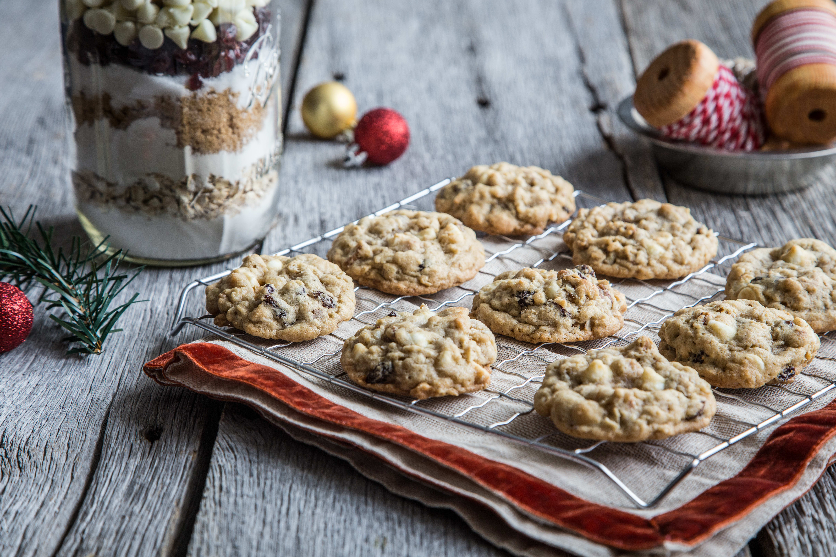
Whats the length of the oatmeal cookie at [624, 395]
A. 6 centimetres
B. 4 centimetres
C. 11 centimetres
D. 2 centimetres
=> A.
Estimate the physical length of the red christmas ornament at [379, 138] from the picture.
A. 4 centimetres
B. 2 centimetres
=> A.
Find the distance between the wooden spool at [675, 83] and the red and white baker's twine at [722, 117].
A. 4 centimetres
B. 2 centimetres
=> A.
